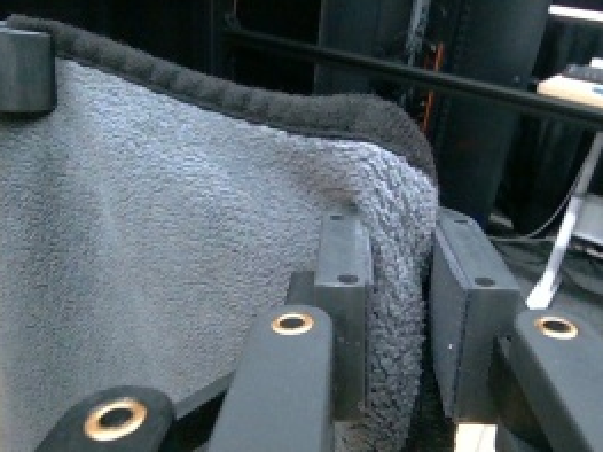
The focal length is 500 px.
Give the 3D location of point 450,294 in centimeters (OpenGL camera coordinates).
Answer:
(2.5, -1.2, -8.2)

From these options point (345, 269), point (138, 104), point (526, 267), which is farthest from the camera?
point (526, 267)

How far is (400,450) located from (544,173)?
196.7 centimetres

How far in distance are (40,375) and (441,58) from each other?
1821mm

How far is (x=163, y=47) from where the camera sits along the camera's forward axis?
1.40 m

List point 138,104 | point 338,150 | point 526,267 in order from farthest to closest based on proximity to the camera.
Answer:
point 526,267 → point 138,104 → point 338,150

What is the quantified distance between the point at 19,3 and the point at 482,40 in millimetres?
1175

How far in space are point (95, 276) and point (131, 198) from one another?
0.099 ft

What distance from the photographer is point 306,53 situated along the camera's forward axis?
124.3 centimetres

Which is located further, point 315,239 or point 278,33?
point 278,33

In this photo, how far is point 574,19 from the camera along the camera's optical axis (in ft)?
4.31

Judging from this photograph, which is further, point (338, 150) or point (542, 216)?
point (542, 216)

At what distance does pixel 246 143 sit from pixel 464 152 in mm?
1725

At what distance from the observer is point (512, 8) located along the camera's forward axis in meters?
1.34

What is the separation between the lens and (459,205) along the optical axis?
1.76m

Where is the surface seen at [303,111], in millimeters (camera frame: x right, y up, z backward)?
(1, 26, -115)

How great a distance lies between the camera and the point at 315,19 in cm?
146.2

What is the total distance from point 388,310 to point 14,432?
0.15m

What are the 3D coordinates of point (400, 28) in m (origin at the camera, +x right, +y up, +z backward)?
(0.385, 0.762, -1.899)

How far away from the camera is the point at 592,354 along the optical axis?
62 millimetres

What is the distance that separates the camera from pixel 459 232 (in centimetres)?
9.5

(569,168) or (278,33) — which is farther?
(569,168)

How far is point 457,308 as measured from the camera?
7.8cm
